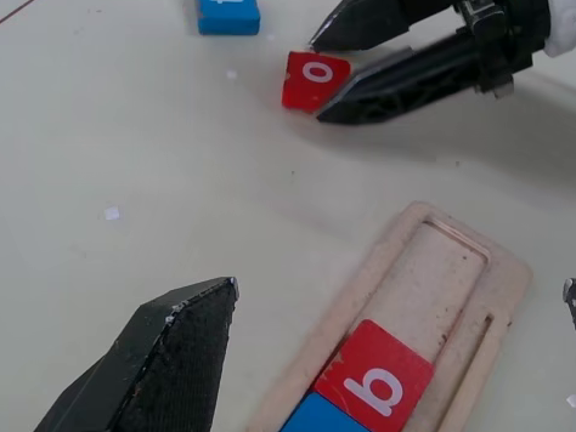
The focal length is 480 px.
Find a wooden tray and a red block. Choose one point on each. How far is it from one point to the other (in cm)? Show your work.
Wooden tray: pixel (435, 283), depth ≈ 18.8 cm
Red block: pixel (376, 380), depth ≈ 15.7 cm
Difference in the image plane ≈ 3.9 cm
Depth difference = 18.8 - 15.7 = 3.1 cm
Total distance = √(difference in the image plane² + depth difference²) = √(3.9² + 3.1²) = 5.0 cm
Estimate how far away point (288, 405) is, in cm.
15.2
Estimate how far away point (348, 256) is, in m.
0.186
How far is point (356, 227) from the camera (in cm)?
19.4
